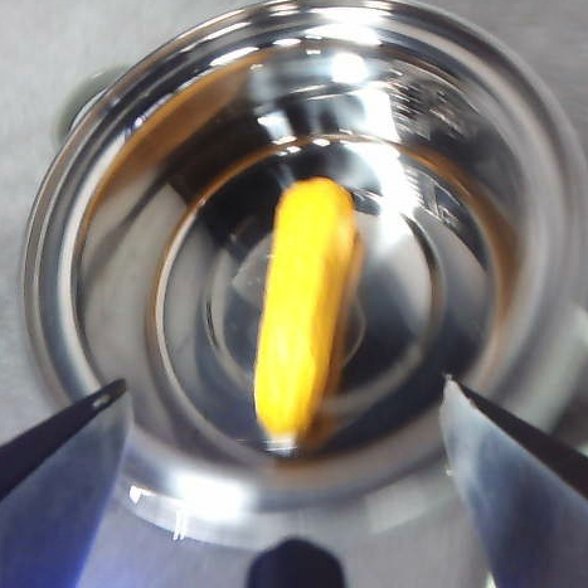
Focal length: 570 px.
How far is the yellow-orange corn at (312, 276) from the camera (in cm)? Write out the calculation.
True size ≈ 13.8 cm
Endpoints: (286, 451), (327, 178)
Apparent size = √((327 − 286)² + (451 − 178)²) = 276 px
Distance = focal length × true size ÷ apparent size = 570 × 13.8 ÷ 276 = 28.5 cm
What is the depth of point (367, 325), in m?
0.324
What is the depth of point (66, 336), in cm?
24.5
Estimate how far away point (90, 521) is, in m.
0.108
